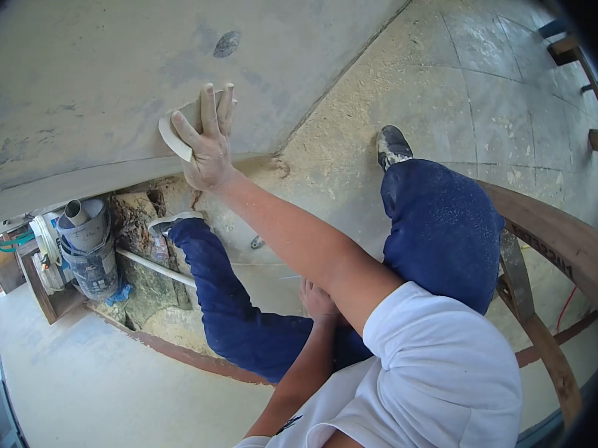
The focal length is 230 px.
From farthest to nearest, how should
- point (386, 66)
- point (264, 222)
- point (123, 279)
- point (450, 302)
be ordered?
1. point (123, 279)
2. point (386, 66)
3. point (264, 222)
4. point (450, 302)

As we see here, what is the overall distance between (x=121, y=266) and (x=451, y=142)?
1618mm

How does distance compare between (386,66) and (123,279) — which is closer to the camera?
(386,66)

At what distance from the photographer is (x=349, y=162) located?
24.93 inches

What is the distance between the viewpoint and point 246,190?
0.316m

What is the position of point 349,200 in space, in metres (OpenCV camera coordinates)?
(0.150, -0.069, 0.666)

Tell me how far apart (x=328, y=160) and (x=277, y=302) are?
1.867 feet

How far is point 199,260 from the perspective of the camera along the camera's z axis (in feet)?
2.218

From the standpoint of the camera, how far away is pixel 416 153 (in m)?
0.579

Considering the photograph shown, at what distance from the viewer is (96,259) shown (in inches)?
29.71

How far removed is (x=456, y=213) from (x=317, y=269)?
0.193 meters

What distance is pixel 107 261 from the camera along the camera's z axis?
0.850m

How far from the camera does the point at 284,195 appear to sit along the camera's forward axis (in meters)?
0.704

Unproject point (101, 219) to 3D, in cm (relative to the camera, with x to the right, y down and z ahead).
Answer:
(-92.1, -2.3, 78.1)

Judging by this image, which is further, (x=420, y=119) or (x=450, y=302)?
(x=420, y=119)

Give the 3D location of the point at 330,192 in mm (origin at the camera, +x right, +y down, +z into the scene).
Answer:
(92, -94, 672)

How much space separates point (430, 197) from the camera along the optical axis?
0.186 meters

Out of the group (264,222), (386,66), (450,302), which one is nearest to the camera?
(450,302)

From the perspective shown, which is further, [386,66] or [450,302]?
[386,66]

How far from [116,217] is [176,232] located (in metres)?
0.503

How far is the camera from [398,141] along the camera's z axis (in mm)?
546

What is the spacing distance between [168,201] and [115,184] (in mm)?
359

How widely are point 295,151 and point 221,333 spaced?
55.5 cm
